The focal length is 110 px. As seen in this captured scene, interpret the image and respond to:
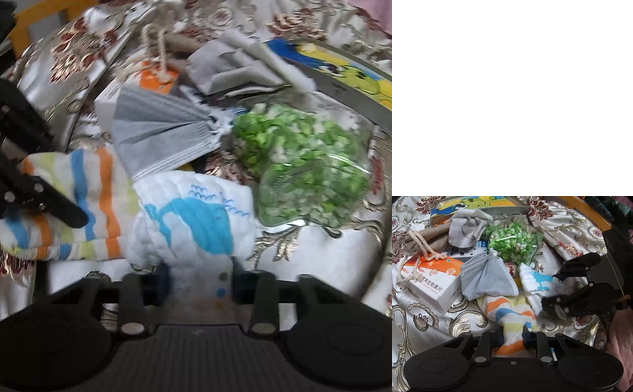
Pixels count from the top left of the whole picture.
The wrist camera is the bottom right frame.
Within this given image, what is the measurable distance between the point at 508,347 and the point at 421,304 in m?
0.162

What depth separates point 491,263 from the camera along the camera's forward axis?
0.165 meters

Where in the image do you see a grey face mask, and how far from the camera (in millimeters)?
(488, 277), 161 millimeters

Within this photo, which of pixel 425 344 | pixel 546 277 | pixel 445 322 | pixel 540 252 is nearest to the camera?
pixel 425 344

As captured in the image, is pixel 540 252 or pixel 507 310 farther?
pixel 540 252

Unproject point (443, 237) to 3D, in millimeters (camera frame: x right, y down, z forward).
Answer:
(-133, -119, 156)

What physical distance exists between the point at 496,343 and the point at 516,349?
0.069 ft

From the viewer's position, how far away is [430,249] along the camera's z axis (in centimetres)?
14.3

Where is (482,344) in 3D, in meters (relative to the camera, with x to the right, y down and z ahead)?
(-0.024, 0.033, 0.078)

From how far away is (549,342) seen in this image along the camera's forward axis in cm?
9.2

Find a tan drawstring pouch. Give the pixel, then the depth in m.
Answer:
[426, 239], 0.135 m

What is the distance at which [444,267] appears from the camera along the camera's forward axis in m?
0.150

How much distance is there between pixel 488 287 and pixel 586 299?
140 mm

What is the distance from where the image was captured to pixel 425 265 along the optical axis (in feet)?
0.460

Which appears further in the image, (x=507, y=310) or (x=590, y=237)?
(x=590, y=237)

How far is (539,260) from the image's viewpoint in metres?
0.266

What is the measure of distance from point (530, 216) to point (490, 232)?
214mm

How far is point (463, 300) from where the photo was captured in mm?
170

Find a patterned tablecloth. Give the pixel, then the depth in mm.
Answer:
[421,332], 110 mm

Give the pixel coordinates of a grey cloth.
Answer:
(467,230)

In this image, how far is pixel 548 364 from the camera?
5.5 cm

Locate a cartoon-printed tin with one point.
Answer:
[476, 205]

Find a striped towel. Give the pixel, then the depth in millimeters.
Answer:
(512, 316), 136 millimeters
